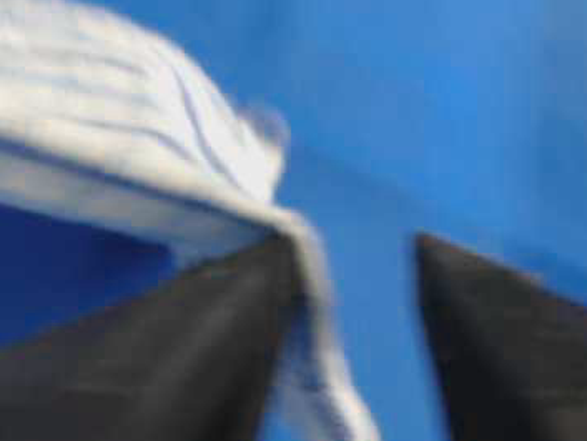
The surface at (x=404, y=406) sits 28.1 centimeters from the camera.
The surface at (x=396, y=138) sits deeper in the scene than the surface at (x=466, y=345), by 18.3 centimeters.
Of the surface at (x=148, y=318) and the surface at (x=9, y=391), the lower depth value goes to the surface at (x=9, y=391).
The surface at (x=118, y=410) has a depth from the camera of 9.8 centimeters.
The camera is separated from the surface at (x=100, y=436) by 9.5 centimeters.
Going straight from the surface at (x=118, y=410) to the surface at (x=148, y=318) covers 2.2 centimeters.
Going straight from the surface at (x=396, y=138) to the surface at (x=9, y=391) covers 22.2 centimeters.
